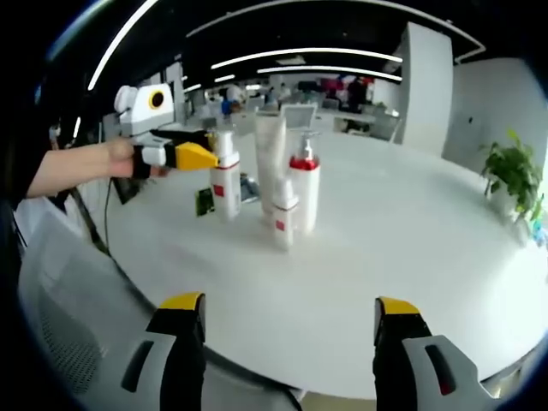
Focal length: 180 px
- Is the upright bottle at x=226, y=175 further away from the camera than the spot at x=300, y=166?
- no
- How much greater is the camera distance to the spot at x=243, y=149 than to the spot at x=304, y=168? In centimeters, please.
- 50.9 cm
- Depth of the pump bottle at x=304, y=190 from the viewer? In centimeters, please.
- 24.5 cm
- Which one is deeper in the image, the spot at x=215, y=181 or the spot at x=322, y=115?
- the spot at x=322, y=115
